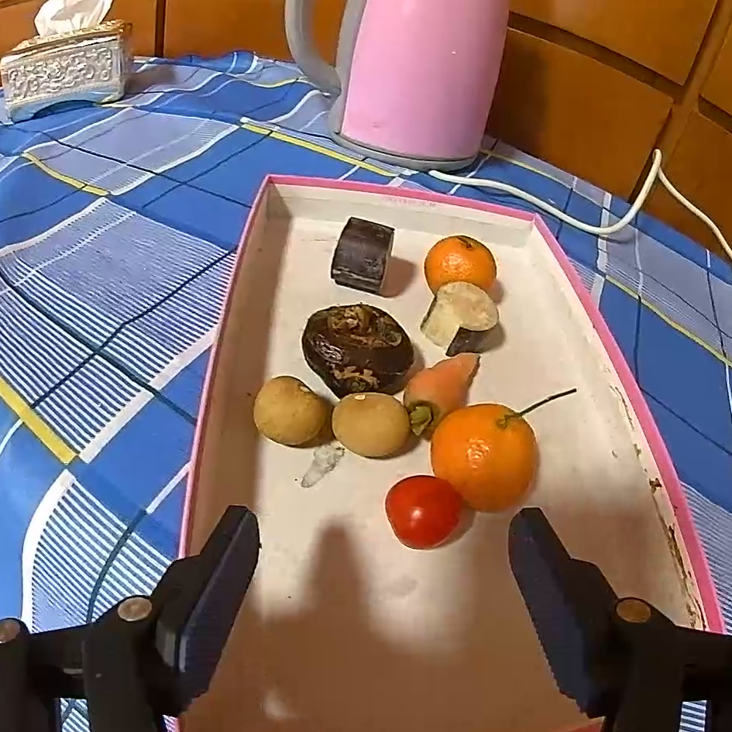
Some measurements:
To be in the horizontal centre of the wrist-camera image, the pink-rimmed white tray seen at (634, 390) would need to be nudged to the left.
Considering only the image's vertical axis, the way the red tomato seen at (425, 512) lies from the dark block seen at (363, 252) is down.
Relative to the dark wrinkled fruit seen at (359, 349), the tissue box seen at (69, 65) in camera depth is farther.
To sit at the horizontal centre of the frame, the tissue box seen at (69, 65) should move right.
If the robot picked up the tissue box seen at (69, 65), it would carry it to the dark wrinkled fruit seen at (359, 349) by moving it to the right in the frame.
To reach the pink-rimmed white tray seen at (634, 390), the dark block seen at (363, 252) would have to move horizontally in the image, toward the right.
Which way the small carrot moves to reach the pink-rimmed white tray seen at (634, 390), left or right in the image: right.
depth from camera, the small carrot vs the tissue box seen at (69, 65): closer
